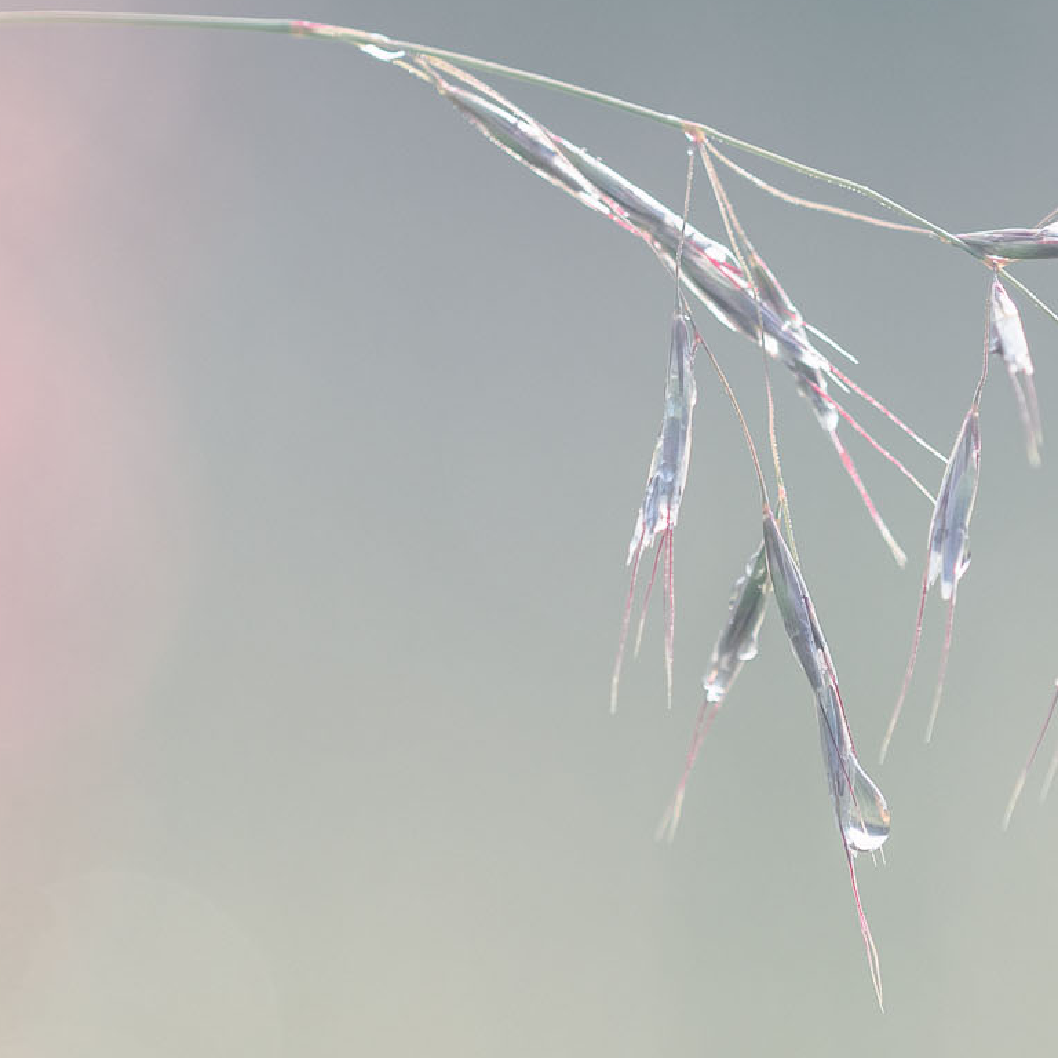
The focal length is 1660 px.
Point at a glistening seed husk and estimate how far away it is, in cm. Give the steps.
Location: (828, 700)
Opposite edges: (768, 513), (871, 847)
Apparent size = sqrt((871 - 768)^2 + (847 - 513)^2) = 350 px
Actual size ≈ 1.1 cm
Depth = focal length * actual size / apparent size = 1660 * 1.1 / 350 = 5.2 cm
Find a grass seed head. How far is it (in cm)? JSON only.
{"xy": [723, 671], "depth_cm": 5.3}
